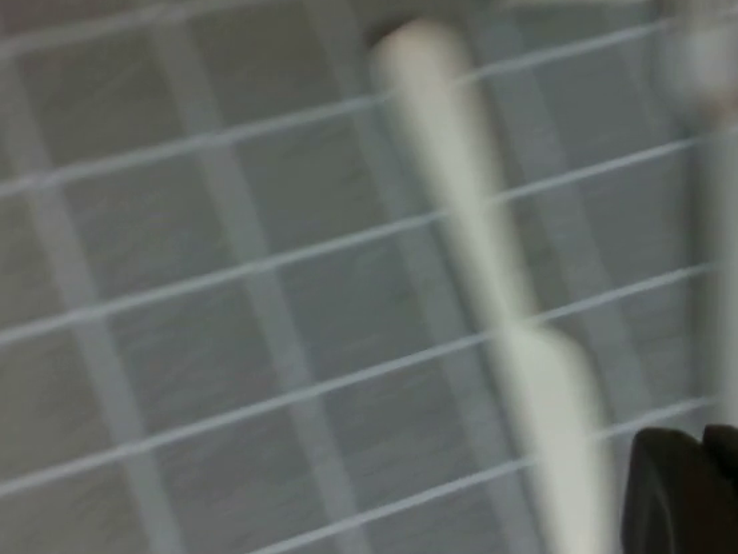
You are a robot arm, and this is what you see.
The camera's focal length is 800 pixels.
farther from viewpoint point (735, 160) vs point (24, 32): Point (735, 160)
distance from camera to the knife seen at (491, 287): 25.4cm
point (60, 227) depth (from camera): 23.3cm
depth to point (435, 7): 26.5cm
